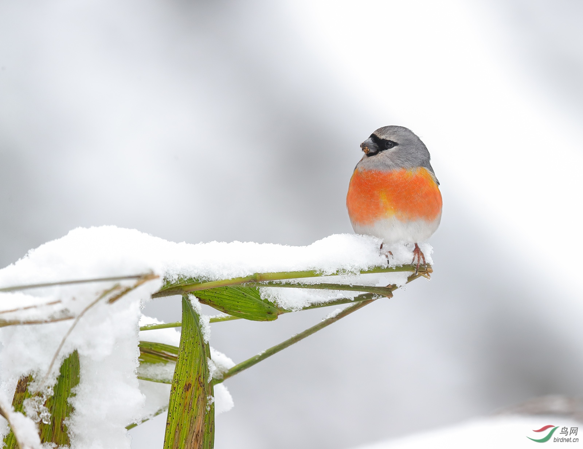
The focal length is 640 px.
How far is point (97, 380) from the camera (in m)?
0.292
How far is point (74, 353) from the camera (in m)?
0.286
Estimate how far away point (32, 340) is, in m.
0.283
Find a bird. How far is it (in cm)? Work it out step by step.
Position in the image: (395, 190)
Edge pixels: (386, 126), (415, 272)
Size in pixels = sqrt((415 - 386)^2 + (272 - 126)^2) = 149 px
True size ≈ 10.7 cm
Depth = focal length * true size / size in pixels = 640 * 10.7 / 149 = 46.0 cm
